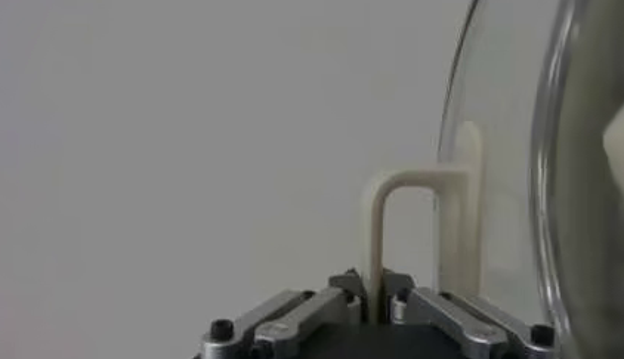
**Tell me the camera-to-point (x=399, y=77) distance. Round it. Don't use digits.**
Fifty-five centimetres

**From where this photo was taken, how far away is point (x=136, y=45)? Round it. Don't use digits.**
Fifty-nine centimetres

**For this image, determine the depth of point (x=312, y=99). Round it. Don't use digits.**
Fifty-six centimetres

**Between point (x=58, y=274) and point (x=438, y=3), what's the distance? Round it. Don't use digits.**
Fifty-six centimetres

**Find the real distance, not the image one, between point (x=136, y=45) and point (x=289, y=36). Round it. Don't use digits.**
Eighteen centimetres

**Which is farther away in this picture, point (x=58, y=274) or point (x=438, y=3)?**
Point (x=58, y=274)

